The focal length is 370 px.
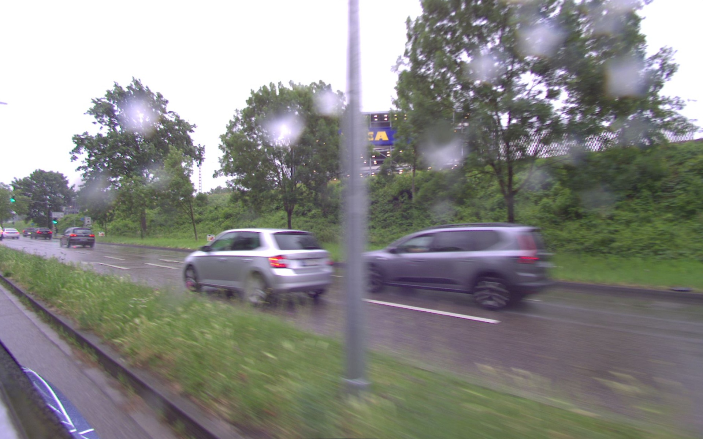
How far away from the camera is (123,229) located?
58.9 m

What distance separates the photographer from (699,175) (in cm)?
1788

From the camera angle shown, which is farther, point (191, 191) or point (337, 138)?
point (191, 191)

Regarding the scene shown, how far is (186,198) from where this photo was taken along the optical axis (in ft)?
104

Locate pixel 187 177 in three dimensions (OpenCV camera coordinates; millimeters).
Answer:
(-14967, -3743, 34505)

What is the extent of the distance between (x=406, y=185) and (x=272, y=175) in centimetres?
1110

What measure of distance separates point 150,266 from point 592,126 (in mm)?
16845

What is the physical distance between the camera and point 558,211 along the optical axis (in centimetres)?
1982

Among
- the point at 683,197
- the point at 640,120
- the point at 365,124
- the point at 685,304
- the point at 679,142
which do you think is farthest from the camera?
the point at 679,142

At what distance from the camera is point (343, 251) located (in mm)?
6455

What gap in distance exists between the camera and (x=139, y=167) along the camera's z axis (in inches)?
2101

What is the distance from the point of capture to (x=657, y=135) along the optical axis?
16900 millimetres

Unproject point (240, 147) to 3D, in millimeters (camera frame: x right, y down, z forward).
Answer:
(-6415, -4122, 22064)

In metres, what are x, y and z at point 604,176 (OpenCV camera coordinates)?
(9.26, -1.45, 13.08)

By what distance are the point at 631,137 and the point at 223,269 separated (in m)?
22.1

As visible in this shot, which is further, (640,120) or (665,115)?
(640,120)

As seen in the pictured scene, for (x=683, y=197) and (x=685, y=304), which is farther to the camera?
(x=683, y=197)

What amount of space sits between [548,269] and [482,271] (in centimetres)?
116

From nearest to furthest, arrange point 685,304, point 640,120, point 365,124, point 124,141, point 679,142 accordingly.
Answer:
1. point 365,124
2. point 685,304
3. point 640,120
4. point 679,142
5. point 124,141

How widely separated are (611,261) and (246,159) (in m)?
22.1

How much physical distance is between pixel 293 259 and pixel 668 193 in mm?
20338

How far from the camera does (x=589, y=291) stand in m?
5.85

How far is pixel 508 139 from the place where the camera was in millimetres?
14201
